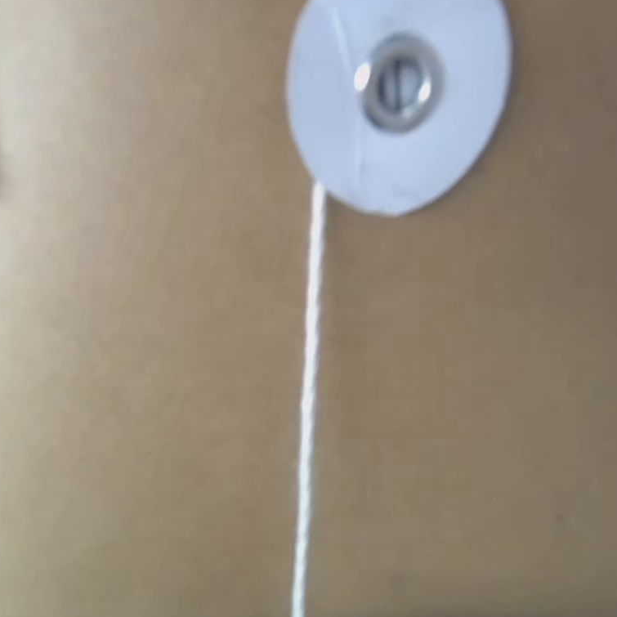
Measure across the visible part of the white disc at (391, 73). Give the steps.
Physical size ~ 2.5 cm
Edge pixels: (288, 73), (510, 73)
Size in the image = 510 - 288 = 222 px
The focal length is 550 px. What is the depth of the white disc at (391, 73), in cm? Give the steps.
Depth = focal length * physical size / size in the image = 550 * 2.5 / 222 = 6.2 cm
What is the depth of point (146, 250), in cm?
7.4
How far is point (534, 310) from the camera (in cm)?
7.3
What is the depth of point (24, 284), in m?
0.076
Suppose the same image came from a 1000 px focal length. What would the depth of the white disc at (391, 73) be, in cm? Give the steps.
Depth = focal length * physical size / size in the image = 1000 * 2.5 / 222 = 11.3 cm
